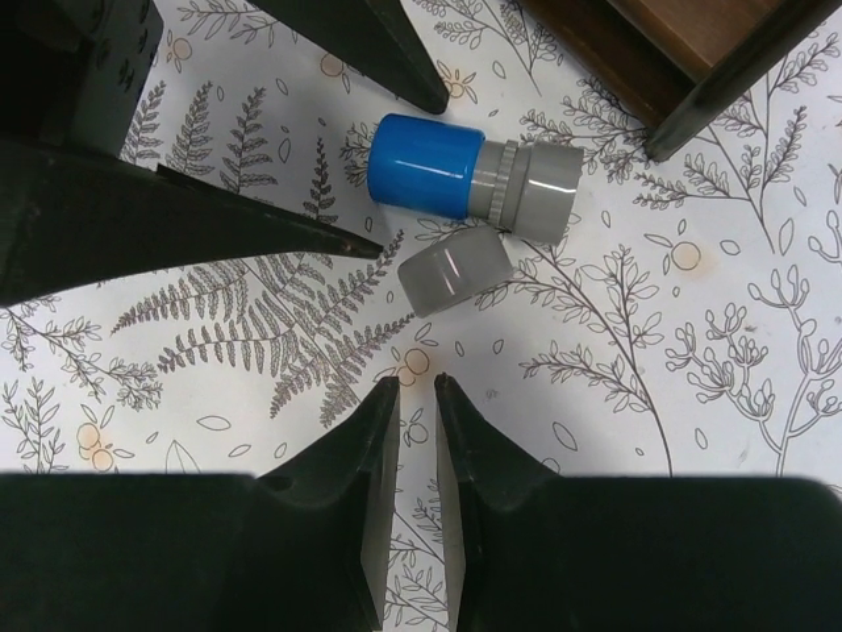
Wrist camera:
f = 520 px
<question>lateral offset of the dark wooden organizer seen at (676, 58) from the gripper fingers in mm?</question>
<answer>From here, 64mm to the right.</answer>
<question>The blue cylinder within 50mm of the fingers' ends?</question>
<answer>no</answer>
